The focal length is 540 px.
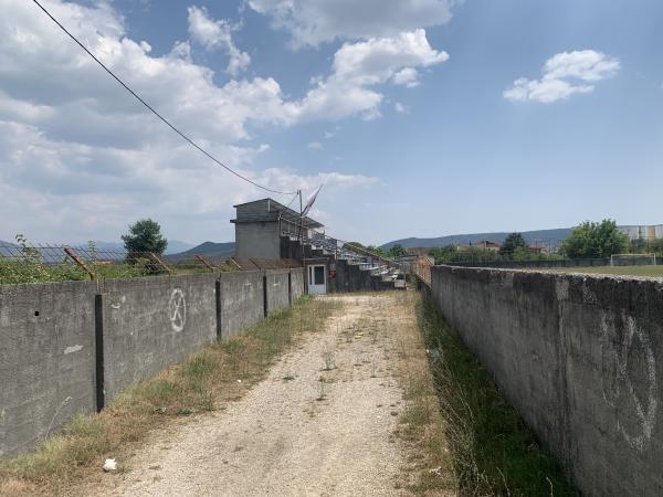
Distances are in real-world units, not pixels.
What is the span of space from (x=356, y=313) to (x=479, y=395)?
11.6 meters

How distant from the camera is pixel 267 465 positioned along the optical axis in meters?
4.94

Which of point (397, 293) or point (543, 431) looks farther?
point (397, 293)

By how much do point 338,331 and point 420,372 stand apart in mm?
5574

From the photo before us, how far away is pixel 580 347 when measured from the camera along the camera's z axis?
368cm

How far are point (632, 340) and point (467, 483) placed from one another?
6.26 feet

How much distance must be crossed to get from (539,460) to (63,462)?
13.5 ft

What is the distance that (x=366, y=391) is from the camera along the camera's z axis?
7.48 meters

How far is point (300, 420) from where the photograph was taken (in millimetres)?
6305

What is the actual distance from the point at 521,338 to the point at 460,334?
577 cm

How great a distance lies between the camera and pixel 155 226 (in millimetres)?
48219

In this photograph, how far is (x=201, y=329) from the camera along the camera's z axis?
35.1ft

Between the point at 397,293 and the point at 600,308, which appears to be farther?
the point at 397,293

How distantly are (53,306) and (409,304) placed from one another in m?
15.5

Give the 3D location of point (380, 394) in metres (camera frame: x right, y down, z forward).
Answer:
(0.66, 1.97, 7.25)

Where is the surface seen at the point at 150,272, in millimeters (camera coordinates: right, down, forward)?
(-3131, 412, 9344)

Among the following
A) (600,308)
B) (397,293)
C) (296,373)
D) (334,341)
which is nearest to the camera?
(600,308)

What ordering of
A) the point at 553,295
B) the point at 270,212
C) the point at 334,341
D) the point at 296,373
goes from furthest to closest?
the point at 270,212, the point at 334,341, the point at 296,373, the point at 553,295

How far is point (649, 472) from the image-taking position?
2.71m

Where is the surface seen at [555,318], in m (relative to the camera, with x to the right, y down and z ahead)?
(1.77, 0.55, 4.26)

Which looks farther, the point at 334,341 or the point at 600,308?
the point at 334,341

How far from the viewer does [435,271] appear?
1761 cm

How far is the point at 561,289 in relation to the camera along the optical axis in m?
4.09
